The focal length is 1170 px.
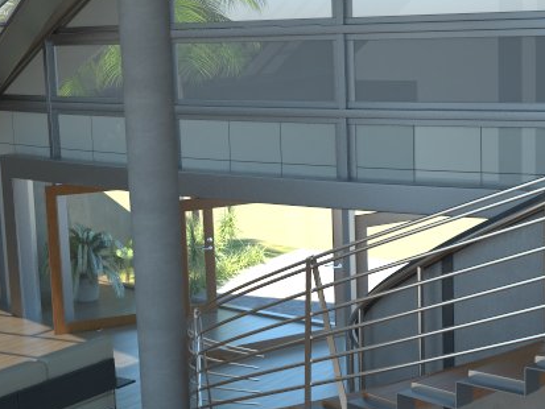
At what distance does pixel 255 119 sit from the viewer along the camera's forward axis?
43.4 ft

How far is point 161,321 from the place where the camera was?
29.6 feet

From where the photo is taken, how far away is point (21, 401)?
1064 centimetres

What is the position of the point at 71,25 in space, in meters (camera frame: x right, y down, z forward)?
(-2.57, -2.29, 15.20)

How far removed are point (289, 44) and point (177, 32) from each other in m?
1.63

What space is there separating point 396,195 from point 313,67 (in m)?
1.77

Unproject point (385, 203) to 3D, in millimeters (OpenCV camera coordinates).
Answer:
(1168, -6, 11990)

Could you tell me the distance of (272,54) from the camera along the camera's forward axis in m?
13.0

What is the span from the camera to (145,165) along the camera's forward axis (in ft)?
29.0

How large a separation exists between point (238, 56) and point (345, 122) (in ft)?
5.37

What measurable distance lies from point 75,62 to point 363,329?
8.27 meters

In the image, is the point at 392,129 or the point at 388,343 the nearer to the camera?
the point at 388,343

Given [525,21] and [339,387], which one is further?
[525,21]

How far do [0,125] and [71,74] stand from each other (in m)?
2.05

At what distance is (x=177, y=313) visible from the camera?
9.08 m

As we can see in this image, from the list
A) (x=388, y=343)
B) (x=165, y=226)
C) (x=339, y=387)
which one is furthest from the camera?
(x=165, y=226)

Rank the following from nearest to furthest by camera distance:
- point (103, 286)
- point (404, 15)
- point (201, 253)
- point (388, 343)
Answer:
1. point (388, 343)
2. point (404, 15)
3. point (201, 253)
4. point (103, 286)

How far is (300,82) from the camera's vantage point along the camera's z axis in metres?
12.8

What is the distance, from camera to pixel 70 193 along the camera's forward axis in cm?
1533

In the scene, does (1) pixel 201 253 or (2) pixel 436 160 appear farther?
(1) pixel 201 253

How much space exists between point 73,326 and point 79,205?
161 cm

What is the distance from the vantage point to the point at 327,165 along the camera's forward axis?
1270cm

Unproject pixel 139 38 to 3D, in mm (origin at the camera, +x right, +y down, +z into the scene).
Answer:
(-979, -1220, 8705)
